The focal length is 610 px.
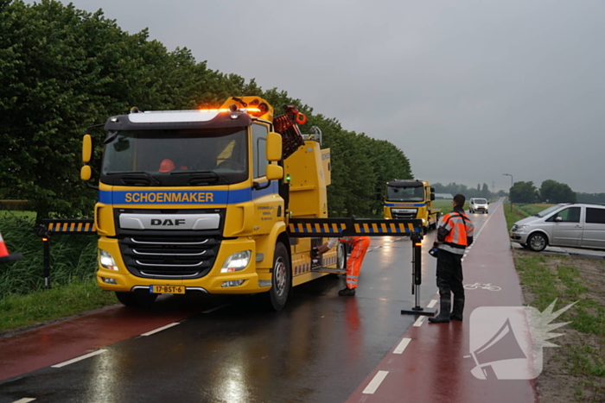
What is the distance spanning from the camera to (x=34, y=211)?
17469mm

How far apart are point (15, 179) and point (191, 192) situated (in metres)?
8.37

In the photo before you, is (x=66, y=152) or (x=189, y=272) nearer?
(x=189, y=272)

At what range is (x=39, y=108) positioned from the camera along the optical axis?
50.4 feet

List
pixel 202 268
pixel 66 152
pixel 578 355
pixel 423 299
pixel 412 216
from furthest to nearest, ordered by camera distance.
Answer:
pixel 412 216, pixel 66 152, pixel 423 299, pixel 202 268, pixel 578 355

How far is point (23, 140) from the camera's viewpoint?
15.4m

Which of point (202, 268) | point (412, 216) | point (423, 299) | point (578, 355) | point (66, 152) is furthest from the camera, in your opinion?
point (412, 216)

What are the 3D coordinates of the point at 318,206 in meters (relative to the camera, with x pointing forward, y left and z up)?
(12.66, -0.33, -0.11)

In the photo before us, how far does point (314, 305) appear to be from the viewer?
1060cm

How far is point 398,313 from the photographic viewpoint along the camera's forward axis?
9930mm

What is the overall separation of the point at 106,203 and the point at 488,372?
19.0ft

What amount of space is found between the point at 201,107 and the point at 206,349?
4.61 metres

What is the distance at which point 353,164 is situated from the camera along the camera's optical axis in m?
46.9

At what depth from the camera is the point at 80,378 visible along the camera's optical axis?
611 centimetres

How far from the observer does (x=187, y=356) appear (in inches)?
275

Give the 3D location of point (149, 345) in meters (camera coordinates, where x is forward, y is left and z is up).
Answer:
(7.52, 1.89, -1.79)

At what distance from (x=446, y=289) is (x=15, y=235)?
11.2 m

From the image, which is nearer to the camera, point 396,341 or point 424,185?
point 396,341

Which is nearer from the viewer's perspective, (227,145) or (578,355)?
(578,355)

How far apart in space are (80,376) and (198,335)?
2147 millimetres

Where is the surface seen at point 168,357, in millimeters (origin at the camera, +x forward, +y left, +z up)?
(6934, 1527, -1788)

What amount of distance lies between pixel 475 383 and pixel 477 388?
18cm

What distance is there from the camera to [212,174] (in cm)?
871
